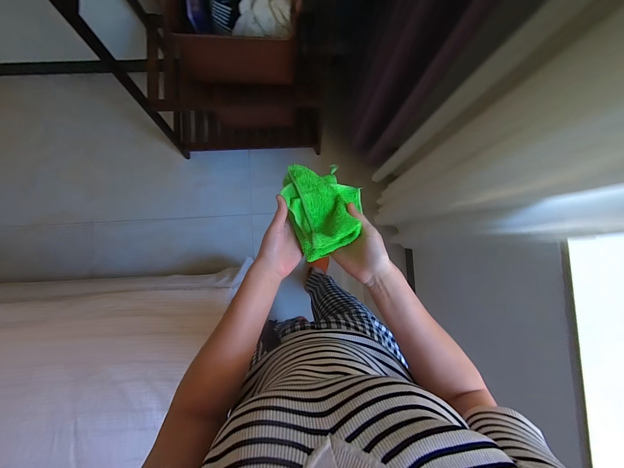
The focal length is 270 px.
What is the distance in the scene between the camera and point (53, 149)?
1593 mm

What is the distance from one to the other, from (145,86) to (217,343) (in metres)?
1.041

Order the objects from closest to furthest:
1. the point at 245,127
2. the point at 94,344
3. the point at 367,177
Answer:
the point at 94,344, the point at 245,127, the point at 367,177

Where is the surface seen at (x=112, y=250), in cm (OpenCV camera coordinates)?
(-99.0, 8.4, 134.4)

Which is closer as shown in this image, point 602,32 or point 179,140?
point 602,32

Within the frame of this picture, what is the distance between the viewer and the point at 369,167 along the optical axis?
4.304 ft

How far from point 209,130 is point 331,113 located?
22.80 inches

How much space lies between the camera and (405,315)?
1.291 feet

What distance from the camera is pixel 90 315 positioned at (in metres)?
0.856

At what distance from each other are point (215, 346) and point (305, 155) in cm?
118.7

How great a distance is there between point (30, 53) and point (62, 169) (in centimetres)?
61.1

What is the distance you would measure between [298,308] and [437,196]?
842mm

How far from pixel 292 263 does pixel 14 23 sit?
223.3 cm

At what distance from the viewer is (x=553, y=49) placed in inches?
18.06

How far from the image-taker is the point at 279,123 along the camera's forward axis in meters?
1.232

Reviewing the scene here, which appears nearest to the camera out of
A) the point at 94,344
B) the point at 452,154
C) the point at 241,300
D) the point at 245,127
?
the point at 241,300

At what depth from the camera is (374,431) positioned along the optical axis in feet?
0.749

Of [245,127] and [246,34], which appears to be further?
[245,127]

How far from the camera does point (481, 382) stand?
38.3cm

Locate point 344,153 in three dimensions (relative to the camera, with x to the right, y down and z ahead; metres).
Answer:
(0.163, -0.396, 1.338)

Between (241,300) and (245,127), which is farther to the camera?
(245,127)

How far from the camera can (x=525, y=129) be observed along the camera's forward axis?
543 millimetres

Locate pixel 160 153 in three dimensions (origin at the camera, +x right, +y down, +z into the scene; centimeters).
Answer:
(-72.8, -38.8, 130.2)
